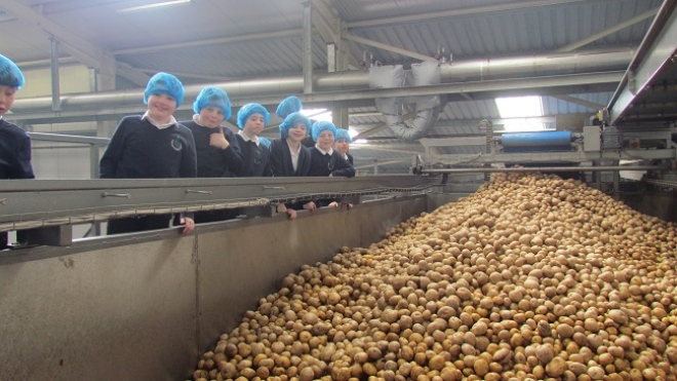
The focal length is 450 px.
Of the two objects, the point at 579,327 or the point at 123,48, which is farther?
the point at 123,48

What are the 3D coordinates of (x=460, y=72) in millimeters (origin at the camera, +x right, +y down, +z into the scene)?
(1726, -1675, 6426)

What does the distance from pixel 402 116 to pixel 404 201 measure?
2.70 metres

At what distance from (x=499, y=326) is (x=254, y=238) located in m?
1.26

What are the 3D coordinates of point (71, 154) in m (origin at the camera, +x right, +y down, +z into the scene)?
(-5.89, -0.79, 9.97)

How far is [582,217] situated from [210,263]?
2849 mm

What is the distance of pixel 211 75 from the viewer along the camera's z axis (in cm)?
935

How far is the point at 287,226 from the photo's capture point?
269cm

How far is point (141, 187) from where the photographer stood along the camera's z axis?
1.71m

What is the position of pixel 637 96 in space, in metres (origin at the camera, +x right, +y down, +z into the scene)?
(2.41, -0.76, 3.64)

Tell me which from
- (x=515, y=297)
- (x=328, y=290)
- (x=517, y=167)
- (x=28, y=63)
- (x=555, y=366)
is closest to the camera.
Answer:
(x=555, y=366)

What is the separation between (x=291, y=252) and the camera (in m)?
2.75

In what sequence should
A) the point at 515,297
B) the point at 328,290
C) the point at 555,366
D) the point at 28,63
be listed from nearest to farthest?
the point at 555,366 → the point at 515,297 → the point at 328,290 → the point at 28,63

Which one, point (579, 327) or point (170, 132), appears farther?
point (170, 132)

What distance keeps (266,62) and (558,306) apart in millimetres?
7886

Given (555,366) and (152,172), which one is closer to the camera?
(555,366)

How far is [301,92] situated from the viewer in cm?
696

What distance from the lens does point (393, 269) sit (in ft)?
8.75

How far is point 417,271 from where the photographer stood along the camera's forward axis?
8.29 ft

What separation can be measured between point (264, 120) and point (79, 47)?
22.7ft

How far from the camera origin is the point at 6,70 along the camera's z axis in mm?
1662

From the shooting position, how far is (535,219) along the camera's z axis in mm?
3379

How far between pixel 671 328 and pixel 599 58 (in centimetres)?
477
